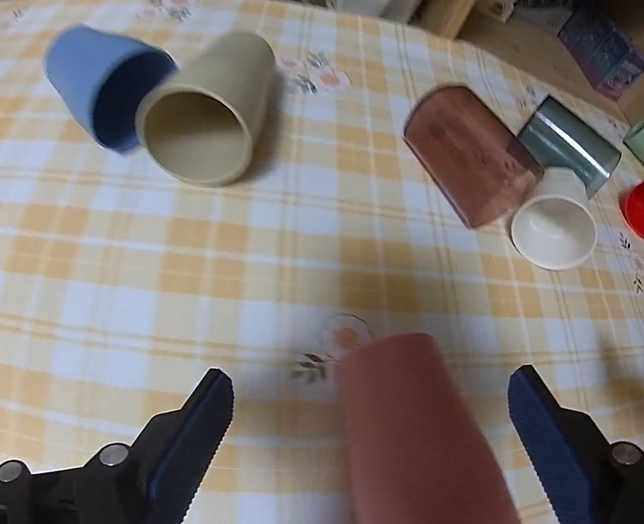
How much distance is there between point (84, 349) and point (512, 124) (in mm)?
431

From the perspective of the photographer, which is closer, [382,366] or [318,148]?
[382,366]

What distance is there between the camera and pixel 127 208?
239mm

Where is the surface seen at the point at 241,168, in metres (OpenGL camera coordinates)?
(-0.049, 0.057, -0.242)

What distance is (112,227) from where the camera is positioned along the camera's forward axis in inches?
9.10

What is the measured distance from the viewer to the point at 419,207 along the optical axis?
29.3 cm

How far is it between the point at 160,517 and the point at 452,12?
1.677 ft

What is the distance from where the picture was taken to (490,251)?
0.953 ft

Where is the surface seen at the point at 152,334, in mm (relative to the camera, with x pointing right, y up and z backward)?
(-93, -39, -208)

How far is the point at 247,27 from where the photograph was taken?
35.9 cm

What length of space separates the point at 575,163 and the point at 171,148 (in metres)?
0.331

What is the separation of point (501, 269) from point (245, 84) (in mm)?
220

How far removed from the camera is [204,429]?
0.094 m

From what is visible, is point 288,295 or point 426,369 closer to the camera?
point 426,369

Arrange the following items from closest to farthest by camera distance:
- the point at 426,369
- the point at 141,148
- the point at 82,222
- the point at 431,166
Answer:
the point at 426,369
the point at 82,222
the point at 141,148
the point at 431,166

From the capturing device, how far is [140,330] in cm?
20.8

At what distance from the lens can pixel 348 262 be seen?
257 mm
